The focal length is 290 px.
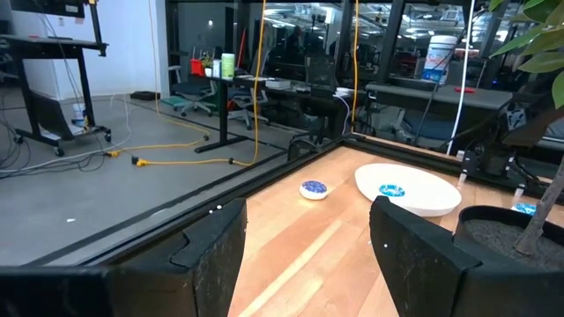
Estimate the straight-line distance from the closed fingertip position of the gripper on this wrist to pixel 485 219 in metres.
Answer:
0.315

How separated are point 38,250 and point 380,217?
1.968 metres

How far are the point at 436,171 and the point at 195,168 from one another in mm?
2268

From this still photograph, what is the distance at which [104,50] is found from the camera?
2.639m

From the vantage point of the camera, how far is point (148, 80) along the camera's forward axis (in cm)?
470.7

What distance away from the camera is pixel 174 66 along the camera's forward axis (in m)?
4.629

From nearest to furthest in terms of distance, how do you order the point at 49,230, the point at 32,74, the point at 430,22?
the point at 49,230 < the point at 430,22 < the point at 32,74

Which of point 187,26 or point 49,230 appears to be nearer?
point 49,230

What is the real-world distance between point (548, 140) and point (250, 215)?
0.885m

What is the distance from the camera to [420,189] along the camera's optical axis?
0.555 meters

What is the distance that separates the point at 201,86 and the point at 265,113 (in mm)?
1130

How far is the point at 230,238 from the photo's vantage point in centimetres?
8.2

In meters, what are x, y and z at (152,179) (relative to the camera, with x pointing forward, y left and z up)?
(2.340, 1.083, -0.143)

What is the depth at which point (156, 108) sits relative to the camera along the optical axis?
14.874 feet

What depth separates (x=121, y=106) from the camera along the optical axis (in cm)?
438.7

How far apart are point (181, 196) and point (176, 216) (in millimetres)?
1775

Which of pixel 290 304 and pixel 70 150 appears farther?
pixel 70 150

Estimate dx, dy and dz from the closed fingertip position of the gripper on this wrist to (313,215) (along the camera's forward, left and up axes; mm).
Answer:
(356, -37, -68)

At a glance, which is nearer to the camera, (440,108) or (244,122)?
(440,108)

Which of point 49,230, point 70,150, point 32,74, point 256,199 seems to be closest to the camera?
point 256,199

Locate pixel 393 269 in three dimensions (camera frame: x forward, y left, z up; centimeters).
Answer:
(8.8, -3.4, -3.3)

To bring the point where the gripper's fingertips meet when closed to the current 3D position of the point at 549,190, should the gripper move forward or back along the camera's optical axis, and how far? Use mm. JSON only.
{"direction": "forward", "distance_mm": 144}

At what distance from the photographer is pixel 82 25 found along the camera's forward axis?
3189mm

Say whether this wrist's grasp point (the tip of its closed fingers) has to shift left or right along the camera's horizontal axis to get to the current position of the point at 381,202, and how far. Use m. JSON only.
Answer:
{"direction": "right", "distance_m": 0.024}

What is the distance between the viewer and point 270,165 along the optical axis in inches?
112.80

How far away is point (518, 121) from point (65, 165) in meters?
2.976

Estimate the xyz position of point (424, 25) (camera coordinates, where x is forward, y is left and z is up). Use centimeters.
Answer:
(225.7, -111.7, 108.6)
